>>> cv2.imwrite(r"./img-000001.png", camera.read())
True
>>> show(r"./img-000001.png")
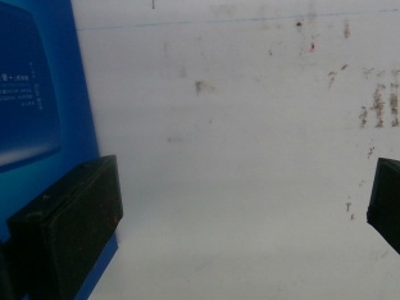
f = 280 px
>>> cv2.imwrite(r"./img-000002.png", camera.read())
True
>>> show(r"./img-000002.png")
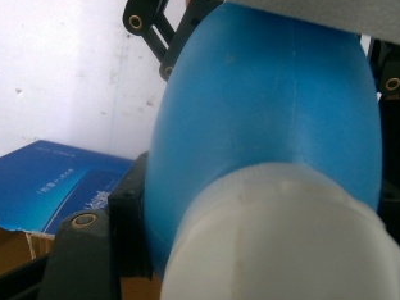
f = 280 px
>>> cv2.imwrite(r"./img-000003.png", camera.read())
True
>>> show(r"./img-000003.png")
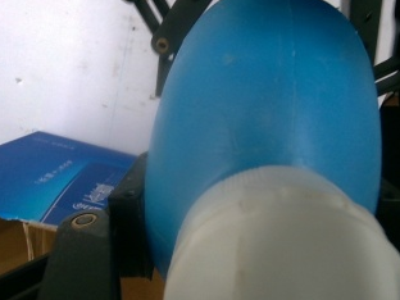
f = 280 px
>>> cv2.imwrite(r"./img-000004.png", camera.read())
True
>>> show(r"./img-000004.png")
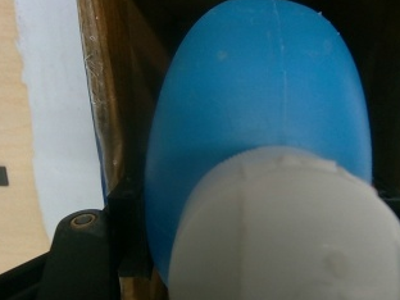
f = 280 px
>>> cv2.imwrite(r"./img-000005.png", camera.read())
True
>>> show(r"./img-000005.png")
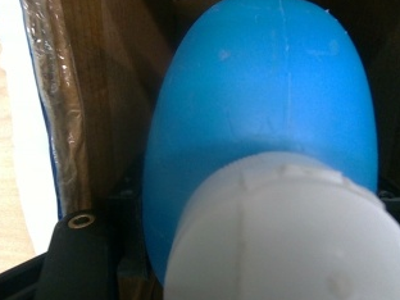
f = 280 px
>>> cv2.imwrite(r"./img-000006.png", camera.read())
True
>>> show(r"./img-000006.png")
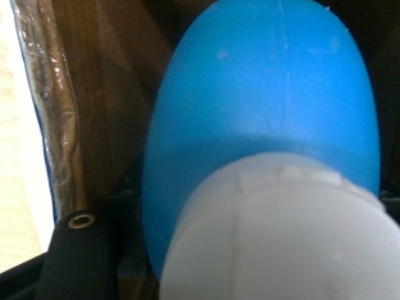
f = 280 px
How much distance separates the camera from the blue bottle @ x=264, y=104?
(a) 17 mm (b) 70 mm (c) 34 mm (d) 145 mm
b
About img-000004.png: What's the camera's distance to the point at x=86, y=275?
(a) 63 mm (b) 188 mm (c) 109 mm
a
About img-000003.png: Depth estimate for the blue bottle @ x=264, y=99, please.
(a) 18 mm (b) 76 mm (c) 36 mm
b
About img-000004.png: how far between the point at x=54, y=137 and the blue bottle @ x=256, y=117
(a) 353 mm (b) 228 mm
b
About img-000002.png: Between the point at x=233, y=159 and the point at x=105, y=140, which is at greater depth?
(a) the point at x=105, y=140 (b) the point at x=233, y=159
a
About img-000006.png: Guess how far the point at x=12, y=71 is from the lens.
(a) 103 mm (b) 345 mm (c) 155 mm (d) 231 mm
d
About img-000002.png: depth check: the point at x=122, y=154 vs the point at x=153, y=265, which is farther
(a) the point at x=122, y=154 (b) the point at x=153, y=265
a
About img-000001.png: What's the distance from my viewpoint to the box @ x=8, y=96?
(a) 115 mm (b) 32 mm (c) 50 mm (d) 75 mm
a
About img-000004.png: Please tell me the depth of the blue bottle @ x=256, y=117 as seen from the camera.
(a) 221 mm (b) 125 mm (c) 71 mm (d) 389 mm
c
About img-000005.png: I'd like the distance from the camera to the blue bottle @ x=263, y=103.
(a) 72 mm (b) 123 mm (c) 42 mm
a
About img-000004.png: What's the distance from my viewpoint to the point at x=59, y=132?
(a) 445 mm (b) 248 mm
b
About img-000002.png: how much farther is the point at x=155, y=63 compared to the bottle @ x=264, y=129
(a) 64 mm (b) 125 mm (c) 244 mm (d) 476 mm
c
